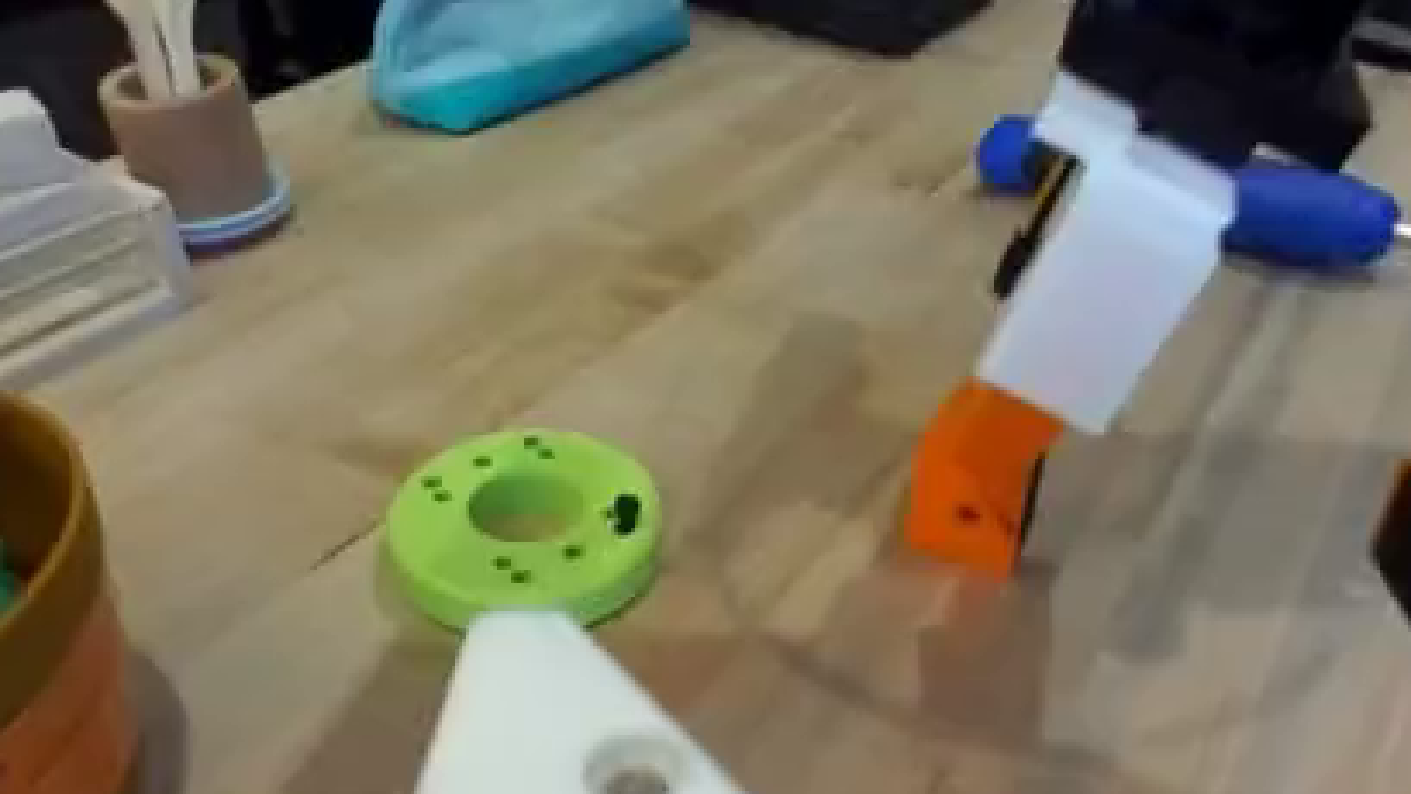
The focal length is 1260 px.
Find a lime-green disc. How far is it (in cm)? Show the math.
Pixel: (529, 512)
Opposite edges: (387, 530), (660, 523)
Size in the image = √((660 − 387)² + (530 − 523)²) = 273 px
Actual size ≈ 8.6 cm
Distance from the camera = focal length × actual size / size in the image = 1260 × 8.6 / 273 = 39.7 cm
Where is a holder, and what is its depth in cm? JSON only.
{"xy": [191, 139], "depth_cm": 54.1}
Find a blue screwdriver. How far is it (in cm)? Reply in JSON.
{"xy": [1319, 219], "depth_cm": 58.9}
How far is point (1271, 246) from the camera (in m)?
0.607
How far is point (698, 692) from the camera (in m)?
0.378
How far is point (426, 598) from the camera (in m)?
0.384
